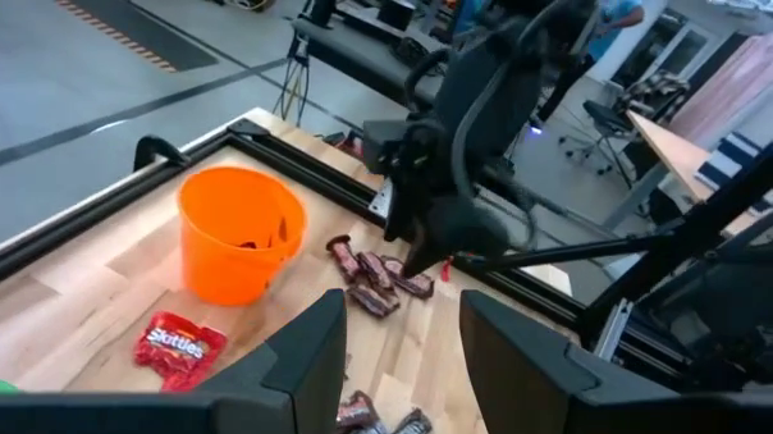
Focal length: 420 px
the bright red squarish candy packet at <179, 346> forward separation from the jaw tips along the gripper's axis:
27 cm
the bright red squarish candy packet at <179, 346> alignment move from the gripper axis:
21 cm to the left; 20 cm down
